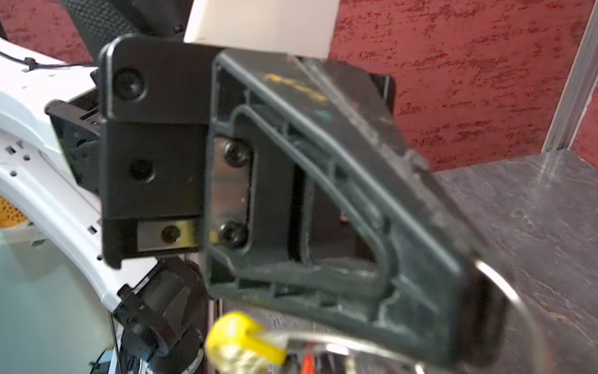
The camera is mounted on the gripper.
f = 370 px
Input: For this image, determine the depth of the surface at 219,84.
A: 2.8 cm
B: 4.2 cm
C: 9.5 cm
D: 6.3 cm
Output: C
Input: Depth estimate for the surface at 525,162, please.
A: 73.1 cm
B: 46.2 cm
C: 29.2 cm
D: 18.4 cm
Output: A
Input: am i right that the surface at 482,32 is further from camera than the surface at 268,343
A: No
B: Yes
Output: B
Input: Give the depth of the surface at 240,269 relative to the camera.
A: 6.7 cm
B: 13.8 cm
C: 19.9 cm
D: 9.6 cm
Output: D
